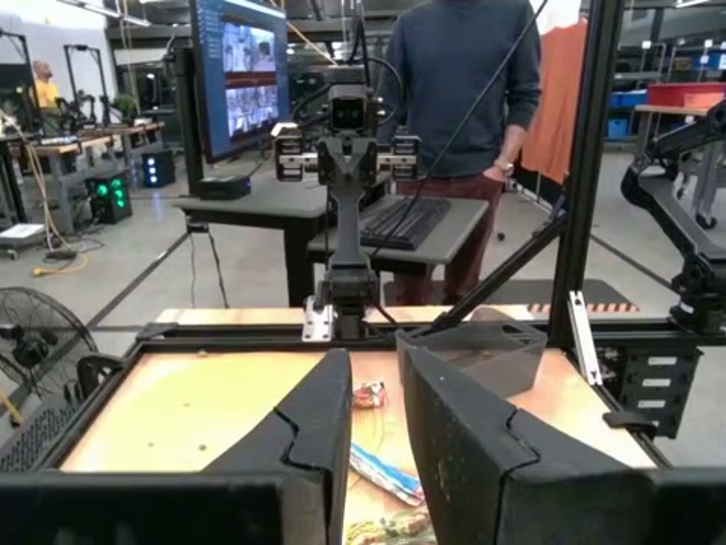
Seen from the camera, the surface at 691,199 lies at a depth of 432 cm.
Seen from the camera, the surface at 67,271 lies at a depth of 343 cm.
Seen from the camera, the surface at 649,56 lies at a depth of 516 cm.
